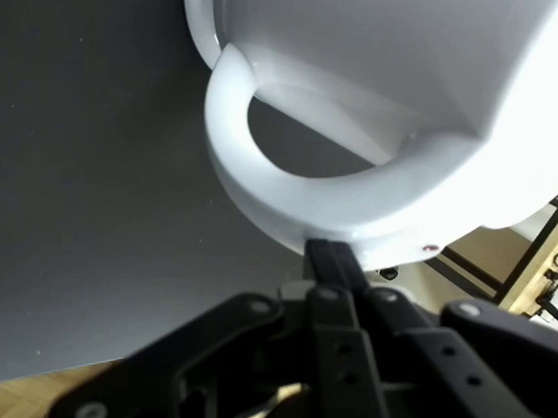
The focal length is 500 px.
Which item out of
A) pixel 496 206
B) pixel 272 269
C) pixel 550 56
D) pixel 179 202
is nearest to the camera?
pixel 550 56

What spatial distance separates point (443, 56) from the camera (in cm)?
16.4

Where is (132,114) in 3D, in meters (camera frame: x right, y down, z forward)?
(-0.082, -0.053, 0.276)

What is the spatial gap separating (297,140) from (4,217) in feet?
0.69

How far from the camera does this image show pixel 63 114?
249 millimetres

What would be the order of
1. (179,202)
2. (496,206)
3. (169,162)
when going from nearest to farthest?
(496,206) → (169,162) → (179,202)

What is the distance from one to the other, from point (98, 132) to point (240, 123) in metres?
0.10

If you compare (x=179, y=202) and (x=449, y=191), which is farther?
(x=179, y=202)

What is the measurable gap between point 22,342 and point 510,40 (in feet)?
1.03

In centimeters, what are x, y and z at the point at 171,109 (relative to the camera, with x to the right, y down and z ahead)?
(-6.4, -5.9, 29.2)

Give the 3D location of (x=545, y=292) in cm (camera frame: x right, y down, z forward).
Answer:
(86.0, 27.4, 169.7)

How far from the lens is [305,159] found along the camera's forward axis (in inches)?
15.86

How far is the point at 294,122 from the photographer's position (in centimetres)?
37.0

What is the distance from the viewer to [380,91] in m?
0.19

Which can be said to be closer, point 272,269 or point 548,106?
point 548,106

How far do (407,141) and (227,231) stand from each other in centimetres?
22.2

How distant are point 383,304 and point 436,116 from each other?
0.08 m

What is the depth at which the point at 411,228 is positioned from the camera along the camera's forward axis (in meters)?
0.17

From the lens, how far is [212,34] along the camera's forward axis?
0.857ft

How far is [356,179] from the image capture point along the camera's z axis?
0.566 feet

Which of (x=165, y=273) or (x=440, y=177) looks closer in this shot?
(x=440, y=177)

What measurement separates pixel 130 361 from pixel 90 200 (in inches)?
8.31

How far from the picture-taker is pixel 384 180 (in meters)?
0.17
